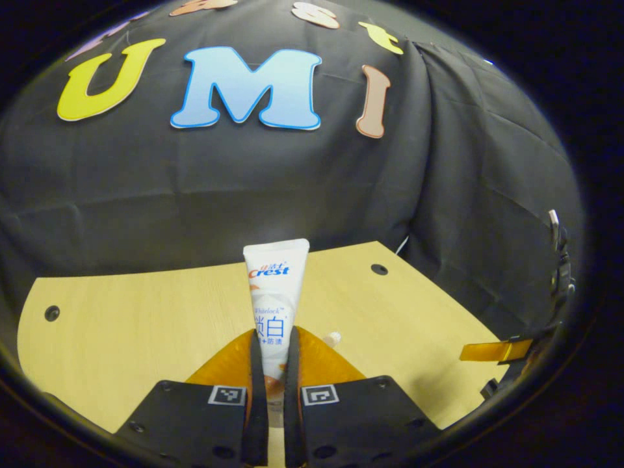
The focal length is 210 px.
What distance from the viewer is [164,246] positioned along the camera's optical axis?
17.76 inches

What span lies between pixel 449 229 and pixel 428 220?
11.2 cm

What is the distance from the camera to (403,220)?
885 mm

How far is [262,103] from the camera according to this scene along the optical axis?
1.373 ft

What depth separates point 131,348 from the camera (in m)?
0.20

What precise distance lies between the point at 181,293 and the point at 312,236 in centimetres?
44.7

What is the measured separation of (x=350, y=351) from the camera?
335mm

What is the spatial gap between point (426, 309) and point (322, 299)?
0.966 ft

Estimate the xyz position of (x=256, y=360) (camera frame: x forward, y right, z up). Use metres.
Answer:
(0.088, -0.026, -0.076)

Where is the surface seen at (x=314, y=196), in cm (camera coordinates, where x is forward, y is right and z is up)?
(62.0, 0.9, 12.8)

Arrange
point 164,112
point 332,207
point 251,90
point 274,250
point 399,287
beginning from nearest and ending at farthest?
1. point 274,250
2. point 164,112
3. point 251,90
4. point 399,287
5. point 332,207

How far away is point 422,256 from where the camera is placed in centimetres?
84.1

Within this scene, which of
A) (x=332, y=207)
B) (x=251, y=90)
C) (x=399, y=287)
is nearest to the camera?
(x=251, y=90)

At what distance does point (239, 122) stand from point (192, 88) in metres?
0.17

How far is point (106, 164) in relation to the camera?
0.905 feet

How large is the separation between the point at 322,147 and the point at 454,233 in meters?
0.63

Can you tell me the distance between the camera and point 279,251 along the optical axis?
0.443 feet

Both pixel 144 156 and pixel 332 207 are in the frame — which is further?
pixel 332 207

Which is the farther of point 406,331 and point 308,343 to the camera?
point 406,331

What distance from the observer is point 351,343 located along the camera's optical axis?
1.154ft

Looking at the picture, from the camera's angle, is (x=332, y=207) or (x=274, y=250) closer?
(x=274, y=250)

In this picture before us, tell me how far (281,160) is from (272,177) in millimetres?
59

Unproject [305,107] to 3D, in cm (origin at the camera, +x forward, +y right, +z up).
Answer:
(46.4, -0.1, 38.5)
